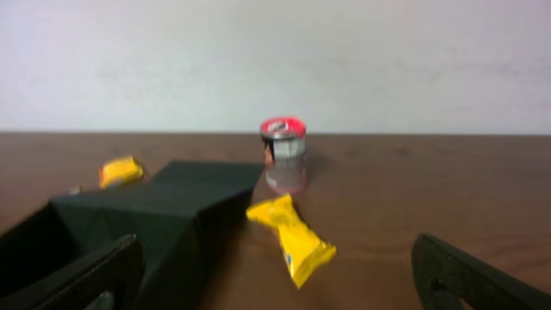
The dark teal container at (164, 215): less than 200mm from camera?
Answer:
Nope.
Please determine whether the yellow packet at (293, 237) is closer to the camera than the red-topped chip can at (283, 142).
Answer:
Yep.
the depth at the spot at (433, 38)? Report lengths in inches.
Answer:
Around 20.0in.
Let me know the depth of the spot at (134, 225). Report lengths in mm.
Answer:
Around 311mm.
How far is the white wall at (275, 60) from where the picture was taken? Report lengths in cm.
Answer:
It's roughly 59.7cm from the lens.
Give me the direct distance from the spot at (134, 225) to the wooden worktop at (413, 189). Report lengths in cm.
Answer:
Looks like 37.8cm.
